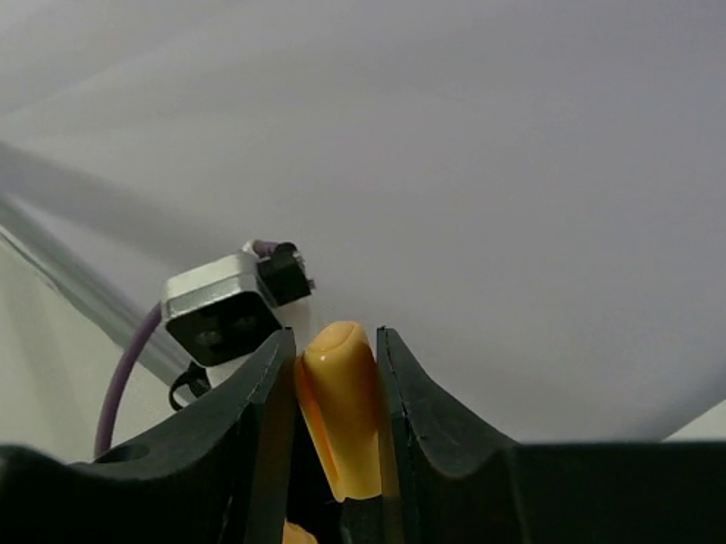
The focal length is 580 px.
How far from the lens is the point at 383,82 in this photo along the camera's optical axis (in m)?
0.55

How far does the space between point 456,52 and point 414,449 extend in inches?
19.75

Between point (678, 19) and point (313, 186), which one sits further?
point (313, 186)

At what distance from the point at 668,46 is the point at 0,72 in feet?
2.25

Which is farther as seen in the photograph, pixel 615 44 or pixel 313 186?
pixel 313 186

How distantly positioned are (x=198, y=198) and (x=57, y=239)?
21.6 cm

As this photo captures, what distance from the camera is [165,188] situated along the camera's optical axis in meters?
0.65

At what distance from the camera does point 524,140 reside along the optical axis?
535 mm

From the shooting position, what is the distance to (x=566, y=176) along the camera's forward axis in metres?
0.54

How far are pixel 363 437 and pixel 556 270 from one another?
18.91 inches

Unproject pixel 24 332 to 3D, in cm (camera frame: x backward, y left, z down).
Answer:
(-77.6, 45.9, 8.2)

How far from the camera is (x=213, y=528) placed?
0.200ft

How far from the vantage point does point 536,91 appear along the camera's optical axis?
516mm

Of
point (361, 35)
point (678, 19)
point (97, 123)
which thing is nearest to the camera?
point (678, 19)

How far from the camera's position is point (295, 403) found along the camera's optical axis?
0.446ft

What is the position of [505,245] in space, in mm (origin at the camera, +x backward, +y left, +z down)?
(-577, -141, -26)

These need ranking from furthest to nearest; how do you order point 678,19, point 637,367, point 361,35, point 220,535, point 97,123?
1. point 97,123
2. point 637,367
3. point 361,35
4. point 678,19
5. point 220,535

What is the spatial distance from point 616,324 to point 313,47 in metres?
0.40

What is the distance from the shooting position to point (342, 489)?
14.2 centimetres

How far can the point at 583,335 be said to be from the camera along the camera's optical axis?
0.59 m

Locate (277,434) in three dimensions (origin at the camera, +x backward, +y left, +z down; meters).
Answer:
(-0.108, 0.016, 0.030)

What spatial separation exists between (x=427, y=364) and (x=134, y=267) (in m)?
0.37

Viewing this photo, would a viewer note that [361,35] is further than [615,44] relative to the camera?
Yes
